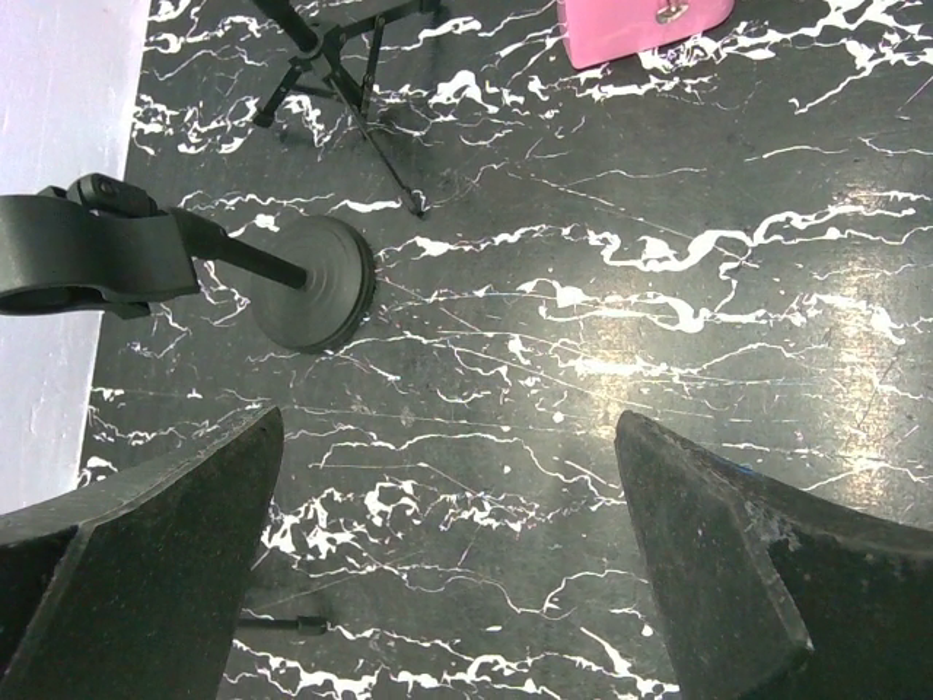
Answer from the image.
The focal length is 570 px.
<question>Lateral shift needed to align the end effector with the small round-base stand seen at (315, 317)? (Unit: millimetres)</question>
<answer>Left by 105 millimetres</answer>
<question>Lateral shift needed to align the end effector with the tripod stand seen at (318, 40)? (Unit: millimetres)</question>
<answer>Left by 91 millimetres</answer>
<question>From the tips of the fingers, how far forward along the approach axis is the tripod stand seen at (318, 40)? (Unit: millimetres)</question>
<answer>322 millimetres</answer>
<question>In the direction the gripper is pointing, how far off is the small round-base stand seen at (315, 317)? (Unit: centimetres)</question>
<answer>21.8 centimetres</answer>
